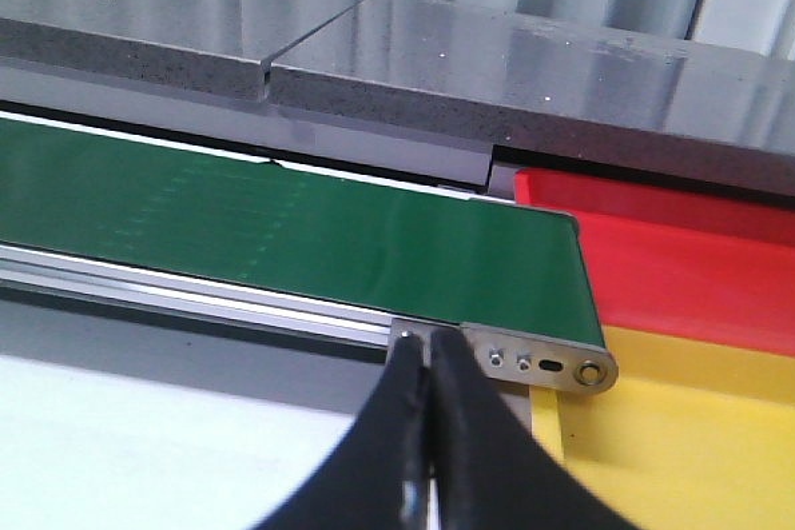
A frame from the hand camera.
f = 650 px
[request] Looking at the image, how far left or right of the fingertips is the yellow tray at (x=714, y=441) in cm?
[reply] right: 16.1 cm
[request] Going by the picture from the wrist, should the gripper shift up or shift down to point at the yellow tray?
[reply] down
[request] What forward distance along the approach axis separates the fingertips from the yellow tray in cm?
[reply] around 20.0 cm
